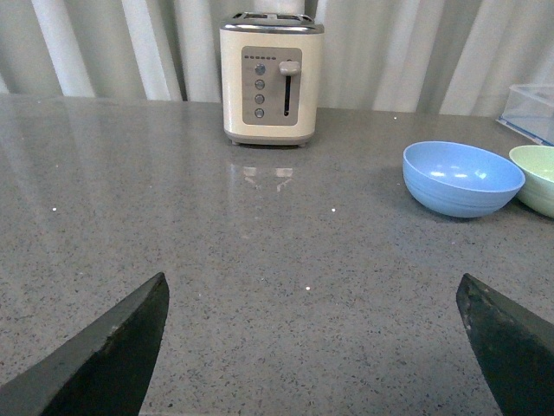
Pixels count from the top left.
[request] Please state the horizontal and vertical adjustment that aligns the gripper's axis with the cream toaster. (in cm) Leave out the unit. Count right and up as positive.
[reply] -1.4, +2.5
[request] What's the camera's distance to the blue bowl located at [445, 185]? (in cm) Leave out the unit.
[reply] 36.0
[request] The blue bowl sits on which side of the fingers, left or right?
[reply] right
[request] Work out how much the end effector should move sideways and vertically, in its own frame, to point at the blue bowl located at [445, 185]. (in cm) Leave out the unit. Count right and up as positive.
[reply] +16.8, -8.6
